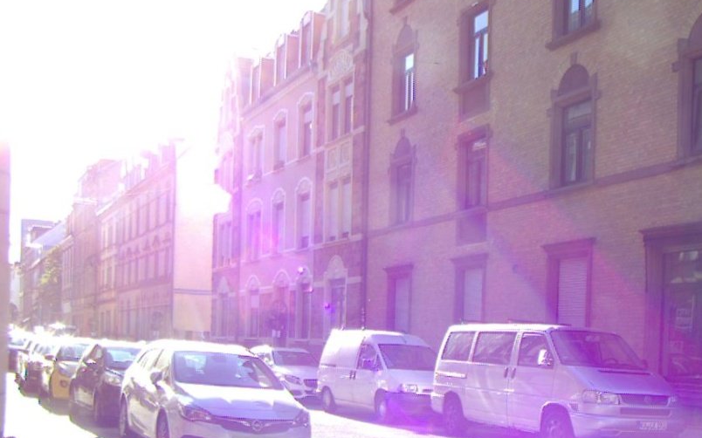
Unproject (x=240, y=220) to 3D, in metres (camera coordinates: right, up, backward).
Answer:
(-5.14, -0.10, -40.15)

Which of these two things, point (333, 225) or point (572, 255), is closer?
point (572, 255)

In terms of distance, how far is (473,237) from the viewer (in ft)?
73.5

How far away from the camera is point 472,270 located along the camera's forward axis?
2269 centimetres

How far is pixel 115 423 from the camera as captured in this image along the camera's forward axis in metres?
12.3

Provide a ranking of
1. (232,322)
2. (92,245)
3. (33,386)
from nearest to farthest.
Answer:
(33,386) < (232,322) < (92,245)

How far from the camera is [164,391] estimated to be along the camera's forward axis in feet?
32.8

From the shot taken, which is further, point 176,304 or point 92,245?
point 92,245

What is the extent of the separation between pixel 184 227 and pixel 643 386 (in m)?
43.2

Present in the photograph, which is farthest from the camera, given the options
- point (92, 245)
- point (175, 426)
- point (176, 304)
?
point (92, 245)

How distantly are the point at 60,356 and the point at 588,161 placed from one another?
1219cm

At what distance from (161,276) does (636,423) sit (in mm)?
45121

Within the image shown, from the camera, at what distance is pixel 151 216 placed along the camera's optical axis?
57112mm

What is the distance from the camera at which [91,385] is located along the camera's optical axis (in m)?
14.8

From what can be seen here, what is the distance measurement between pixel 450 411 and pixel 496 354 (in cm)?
128

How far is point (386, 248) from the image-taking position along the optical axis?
26.8m

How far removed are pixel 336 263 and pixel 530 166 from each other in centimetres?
1063

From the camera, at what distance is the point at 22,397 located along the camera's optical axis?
62.8 feet

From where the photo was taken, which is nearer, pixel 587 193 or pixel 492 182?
pixel 587 193

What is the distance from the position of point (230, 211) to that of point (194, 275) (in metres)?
12.7

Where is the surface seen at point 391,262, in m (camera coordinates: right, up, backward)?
(1.22, -1.27, -26.07)

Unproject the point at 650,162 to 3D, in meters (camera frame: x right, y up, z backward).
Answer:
(5.83, 1.03, -16.97)

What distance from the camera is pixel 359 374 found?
58.8 feet
